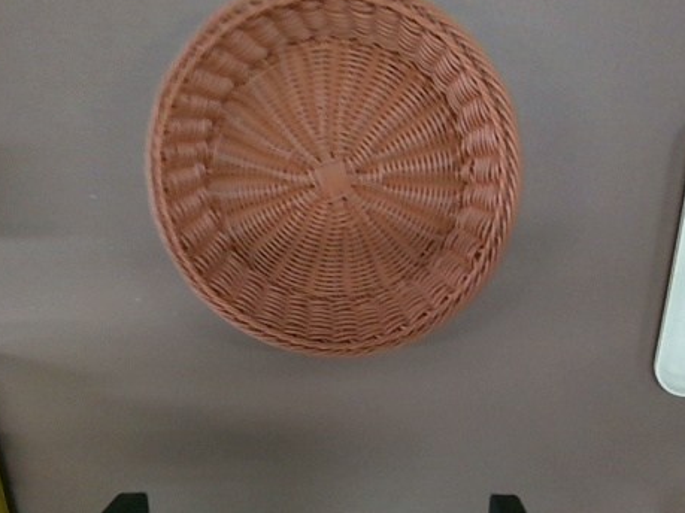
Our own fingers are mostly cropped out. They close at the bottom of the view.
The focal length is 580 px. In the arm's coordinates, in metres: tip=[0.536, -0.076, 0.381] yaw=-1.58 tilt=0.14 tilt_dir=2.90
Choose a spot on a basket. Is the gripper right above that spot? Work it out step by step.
Basket: at (335, 161)
Where the gripper would land: (363, 255)
Gap right in the picture ~ -0.024 m
Gap up in the picture ~ 0.081 m
Picture right, in the arm's axes = (cos(yaw), sin(yaw)) = (cos(-1.58), sin(-1.58)) = (-0.009, -1.000)
Picture up, in the arm's axes = (-sin(yaw), cos(yaw)) = (1.000, -0.009)
Move = gap right * picture right + gap up * picture up = -0.024 * (-0.009, -1.000) + 0.081 * (1.000, -0.009) = (0.081, 0.023) m
Target = tip + move = (0.536, -0.076) + (0.081, 0.023) = (0.617, -0.053) m
Distance to move = sqrt(0.081**2 + 0.023**2) = 0.084 m
Lined up (within 0.02 m)? 0.084 >= 0.02, so no
